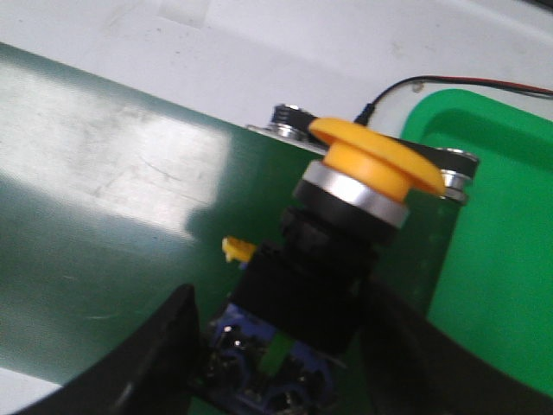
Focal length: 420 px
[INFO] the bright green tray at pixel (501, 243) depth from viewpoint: 11 in.
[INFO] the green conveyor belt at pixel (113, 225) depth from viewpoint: 7 in.
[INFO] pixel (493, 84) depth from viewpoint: 11 in.
